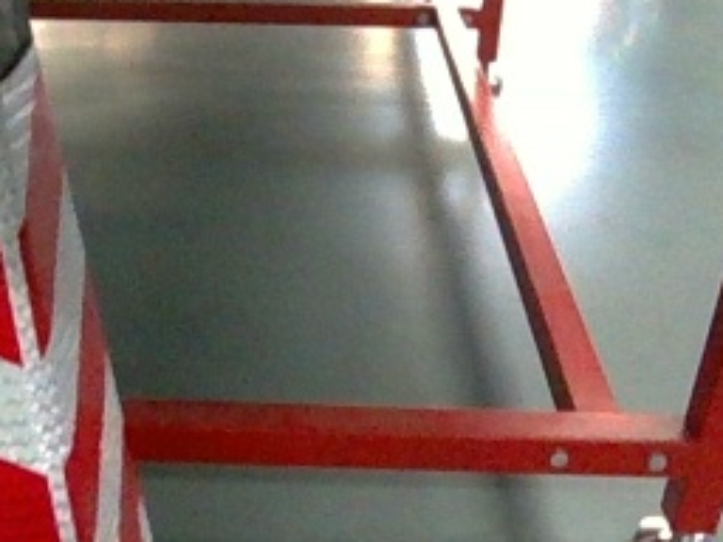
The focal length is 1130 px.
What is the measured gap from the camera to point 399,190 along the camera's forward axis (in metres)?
1.719

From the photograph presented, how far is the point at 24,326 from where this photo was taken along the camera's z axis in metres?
0.544

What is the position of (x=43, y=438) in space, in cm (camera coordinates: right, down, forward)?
(-16.3, 8.7, 56.5)

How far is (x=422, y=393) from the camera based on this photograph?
1201 mm

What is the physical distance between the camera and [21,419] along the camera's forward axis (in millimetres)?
557

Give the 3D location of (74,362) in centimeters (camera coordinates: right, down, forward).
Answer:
(-15.9, 5.1, 61.4)

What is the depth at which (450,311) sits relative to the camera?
137.0 centimetres

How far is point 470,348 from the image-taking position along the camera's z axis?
4.241 ft

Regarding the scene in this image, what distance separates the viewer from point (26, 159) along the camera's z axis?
55.5cm

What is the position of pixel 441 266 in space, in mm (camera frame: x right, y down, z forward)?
(101, -3, 1485)

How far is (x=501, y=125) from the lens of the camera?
157.8 cm

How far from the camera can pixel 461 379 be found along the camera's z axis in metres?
1.233
